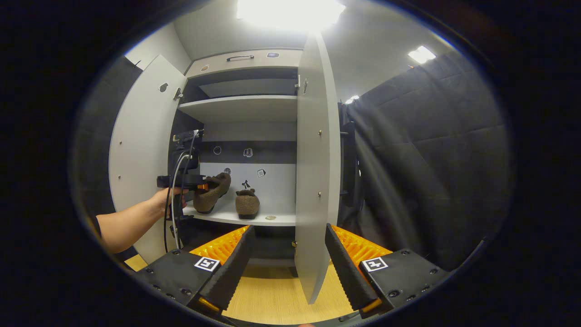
Point to a shelf, then give the depth in cm.
(272,220), 43.3 cm
Say the depth of point (234,113). Tell me briefly.
I'd say 57.7 cm.
